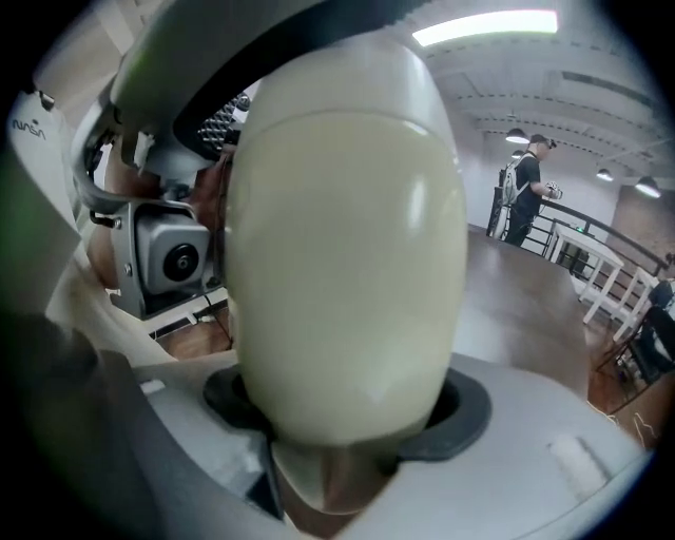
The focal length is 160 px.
What is the depth value of pixel (478, 332)?
1: 0.18 m
2: 0.28 m
2
How far away from the viewer does pixel (482, 304) sit?
1: 0.35 m
2: 0.53 m
3: 0.80 m
1
Is pixel (209, 348) nearer to the point the photo was taken from than pixel (485, 307)?
1: No
2: Yes
1
From the viewpoint of this shot, is pixel (205, 326) under 2.6 m away?
1: No
2: Yes
2
Pixel (480, 340) or pixel (212, 339), which one's closer?
1: pixel (480, 340)
2: pixel (212, 339)
1
